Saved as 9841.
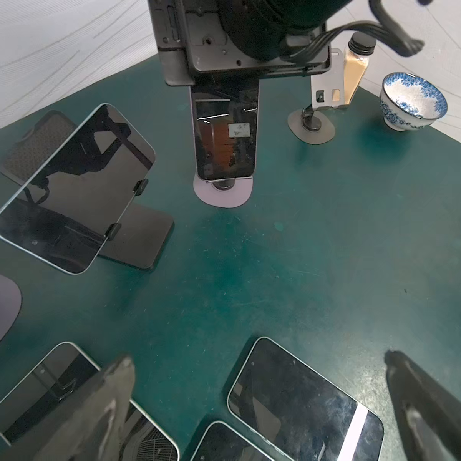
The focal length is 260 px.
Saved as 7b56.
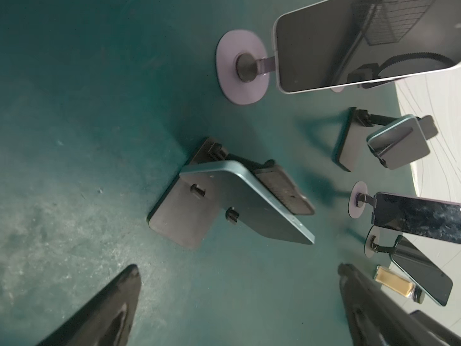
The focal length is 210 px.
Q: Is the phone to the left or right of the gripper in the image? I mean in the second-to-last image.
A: right
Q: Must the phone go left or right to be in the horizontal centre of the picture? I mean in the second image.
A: left
